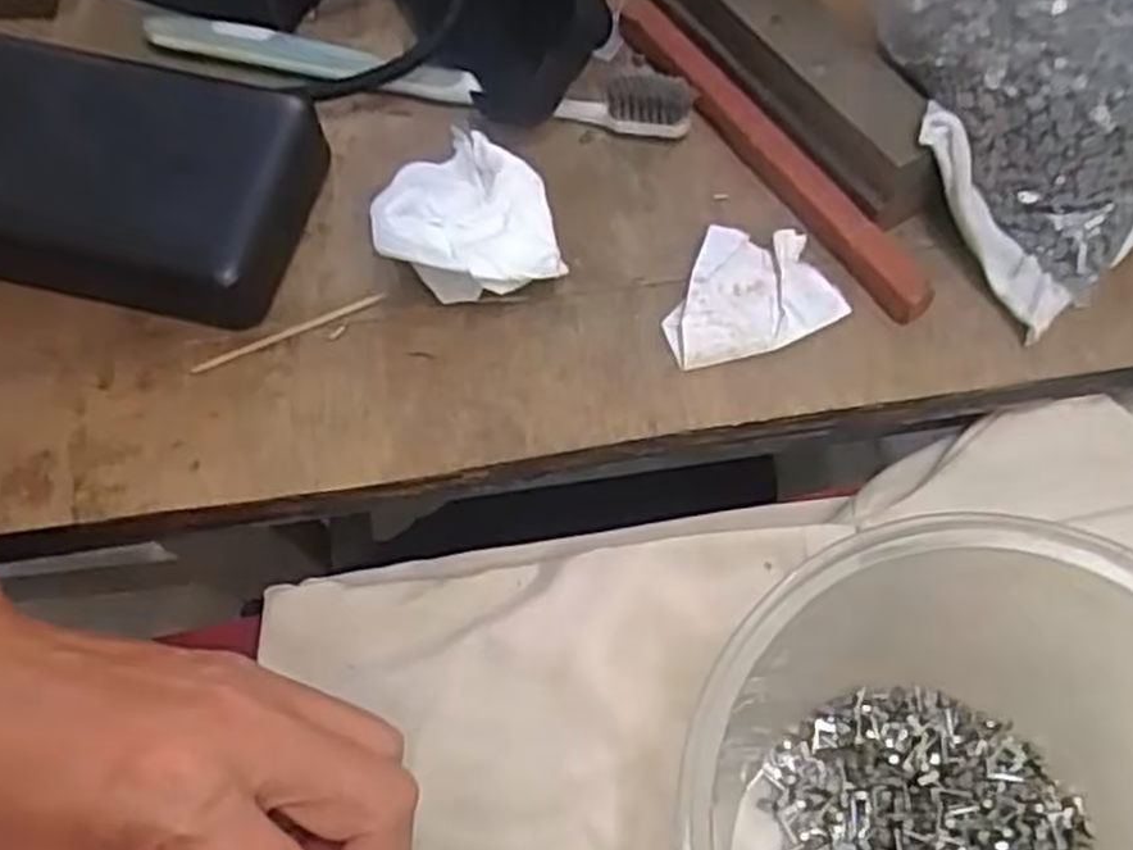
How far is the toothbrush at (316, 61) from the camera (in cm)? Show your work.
Opposite edges: (142, 23), (692, 110)
Physical size parallel to the image plane: about 18.3 cm
Size in pixels = sqrt((692 - 142)^2 + (110 - 23)^2) = 557 px
Focal length: about 980 px
Depth = focal length * physical size / size in pixels = 980 * 18.3 / 557 = 32.2 cm
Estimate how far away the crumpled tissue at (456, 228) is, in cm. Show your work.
Opposite edges: (372, 244), (547, 197)
Physical size parallel to the image plane: about 5.4 cm
Size in pixels = sqrt((547 - 372)^2 + (244 - 197)^2) = 181 px
Depth = focal length * physical size / size in pixels = 980 * 5.4 / 181 = 29.2 cm
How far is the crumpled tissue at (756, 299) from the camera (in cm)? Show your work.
Opposite edges: (670, 312), (851, 312)
Physical size parallel to the image plane: about 5.4 cm
Size in pixels = 851 - 670 = 181 px
Depth = focal length * physical size / size in pixels = 980 * 5.4 / 181 = 29.2 cm
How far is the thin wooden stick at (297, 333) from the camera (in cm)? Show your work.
Opposite edges: (190, 373), (384, 300)
Physical size parallel to the image plane: about 6.2 cm
Size in pixels = sqrt((384 - 190)^2 + (373 - 300)^2) = 207 px
Depth = focal length * physical size / size in pixels = 980 * 6.2 / 207 = 29.4 cm
